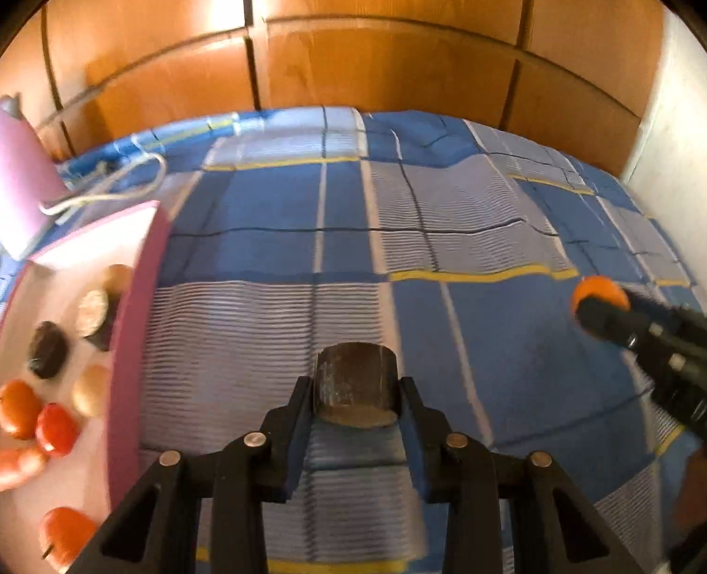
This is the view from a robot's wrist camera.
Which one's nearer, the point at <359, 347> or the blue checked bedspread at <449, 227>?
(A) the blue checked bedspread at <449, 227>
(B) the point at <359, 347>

B

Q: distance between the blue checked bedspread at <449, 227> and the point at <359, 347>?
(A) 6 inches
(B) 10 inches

A

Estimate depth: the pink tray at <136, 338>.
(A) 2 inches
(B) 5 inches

B

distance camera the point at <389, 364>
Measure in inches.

4 inches

